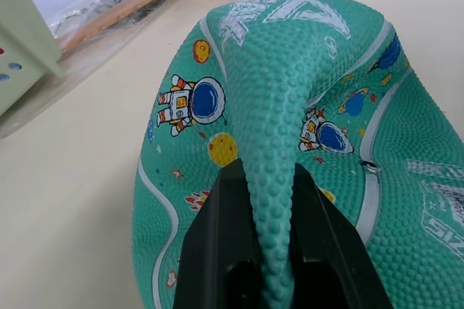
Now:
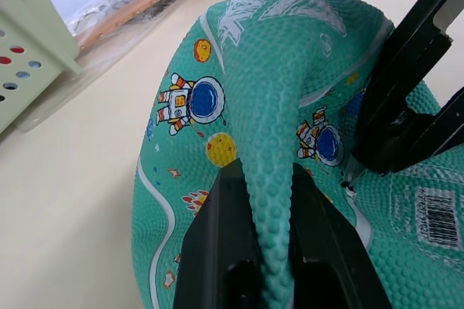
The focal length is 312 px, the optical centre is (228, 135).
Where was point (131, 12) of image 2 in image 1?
[115, 16]
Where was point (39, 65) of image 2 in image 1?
[20, 67]
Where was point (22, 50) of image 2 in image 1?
[2, 51]
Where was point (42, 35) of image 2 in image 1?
[24, 36]
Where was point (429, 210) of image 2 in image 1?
moved
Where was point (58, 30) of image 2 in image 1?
[40, 31]
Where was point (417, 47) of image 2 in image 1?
moved
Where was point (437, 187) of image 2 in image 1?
moved
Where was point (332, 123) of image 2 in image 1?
moved
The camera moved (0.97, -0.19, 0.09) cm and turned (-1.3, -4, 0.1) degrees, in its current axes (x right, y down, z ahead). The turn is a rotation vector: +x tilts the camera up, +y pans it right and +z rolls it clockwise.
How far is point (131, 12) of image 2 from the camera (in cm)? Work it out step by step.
Same point in image 1: (115, 16)
Lens distortion: small
Without the rotation = (115, 16) rotated by (1.3, 4, -0.1) degrees = (138, 11)
Shift in x = 138 - 131 = 7 px, too small to triangulate
Depth by eye ≈ 44.9 cm
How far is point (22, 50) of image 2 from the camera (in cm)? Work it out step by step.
Same point in image 1: (2, 51)
Lens distortion: small
Without the rotation = (2, 51) rotated by (1.3, 4, -0.1) degrees = (32, 48)
Shift in x = 32 - 22 = 10 px
Pixels from centre = 32 - 228 = -196 px
Depth = (focal length · move right - pixels from centre · move ahead) / shift = (312 · 0.97 - (-196) · 0.09) / 10 = (302.64 - (-17.64)) / 10 = 320.28 / 10 = 32.0 cm
